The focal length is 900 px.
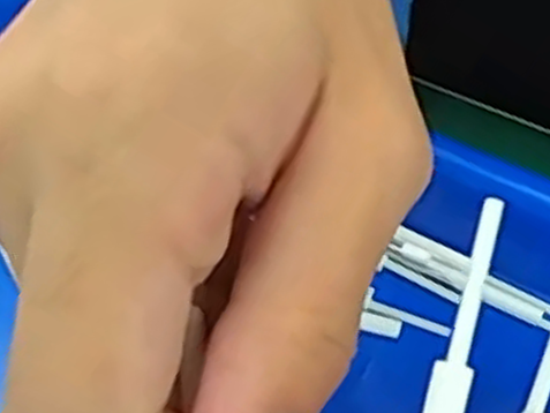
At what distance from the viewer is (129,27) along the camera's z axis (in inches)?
4.81

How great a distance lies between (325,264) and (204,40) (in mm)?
36

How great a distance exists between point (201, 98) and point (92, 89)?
0.014m

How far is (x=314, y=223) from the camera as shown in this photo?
132mm

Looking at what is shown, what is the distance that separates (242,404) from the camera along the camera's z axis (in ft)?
0.390

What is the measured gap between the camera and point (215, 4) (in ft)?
0.420

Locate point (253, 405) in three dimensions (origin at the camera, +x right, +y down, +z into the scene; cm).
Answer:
(-0.3, 2.7, 11.9)

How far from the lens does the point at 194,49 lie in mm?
122

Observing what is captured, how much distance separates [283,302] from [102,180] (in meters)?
0.031

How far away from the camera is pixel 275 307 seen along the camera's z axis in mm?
125

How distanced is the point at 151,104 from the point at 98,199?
0.014 meters

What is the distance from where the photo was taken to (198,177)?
0.118 m

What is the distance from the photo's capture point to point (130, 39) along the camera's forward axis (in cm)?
12.1

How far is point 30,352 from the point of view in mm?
113

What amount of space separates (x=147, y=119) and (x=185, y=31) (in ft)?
0.049

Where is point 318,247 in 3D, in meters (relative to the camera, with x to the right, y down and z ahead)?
(0.006, 0.006, 0.131)

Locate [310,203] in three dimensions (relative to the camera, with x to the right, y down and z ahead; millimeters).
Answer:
(5, 0, 133)
